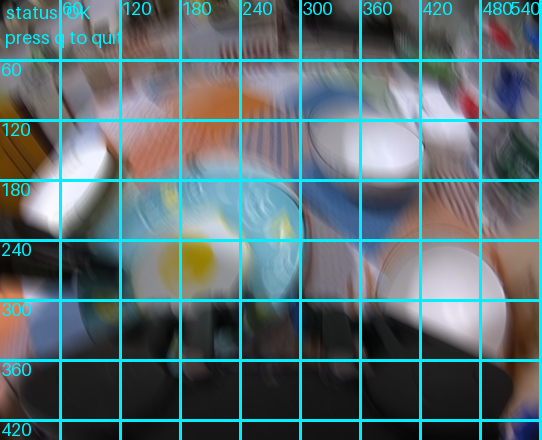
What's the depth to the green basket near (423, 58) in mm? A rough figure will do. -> 274 mm.
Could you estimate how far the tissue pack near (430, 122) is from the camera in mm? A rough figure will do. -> 239 mm.
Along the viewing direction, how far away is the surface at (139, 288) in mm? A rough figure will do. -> 192 mm.
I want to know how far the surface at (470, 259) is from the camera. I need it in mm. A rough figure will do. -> 150 mm.
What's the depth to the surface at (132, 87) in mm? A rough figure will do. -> 1077 mm.
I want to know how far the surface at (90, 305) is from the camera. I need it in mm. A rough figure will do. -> 161 mm.
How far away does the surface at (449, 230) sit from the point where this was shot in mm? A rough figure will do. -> 221 mm.
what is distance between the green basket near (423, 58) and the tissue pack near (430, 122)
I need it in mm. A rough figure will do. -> 164 mm.
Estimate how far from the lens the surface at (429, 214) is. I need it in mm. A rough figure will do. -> 235 mm.
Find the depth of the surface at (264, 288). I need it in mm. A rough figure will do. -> 165 mm.
